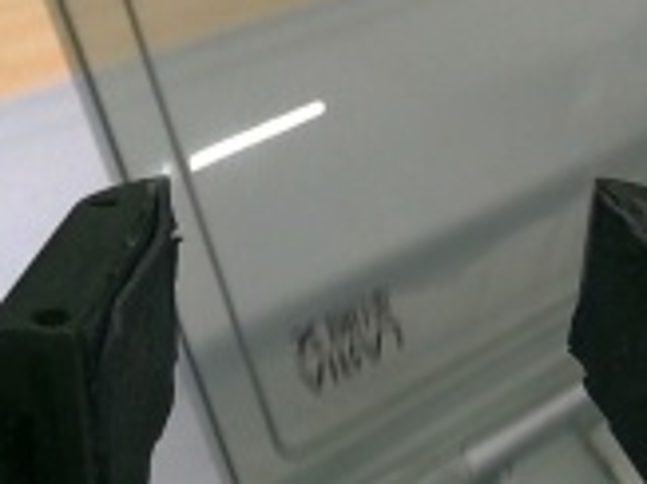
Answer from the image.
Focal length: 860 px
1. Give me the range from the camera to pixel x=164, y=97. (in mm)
~154 mm
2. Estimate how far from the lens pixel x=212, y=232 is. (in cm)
~16.3 cm
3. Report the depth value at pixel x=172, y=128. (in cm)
~15.6 cm
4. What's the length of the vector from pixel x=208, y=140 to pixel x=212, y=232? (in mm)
~17 mm
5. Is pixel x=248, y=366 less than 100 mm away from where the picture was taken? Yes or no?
no
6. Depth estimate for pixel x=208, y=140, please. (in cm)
~16.0 cm
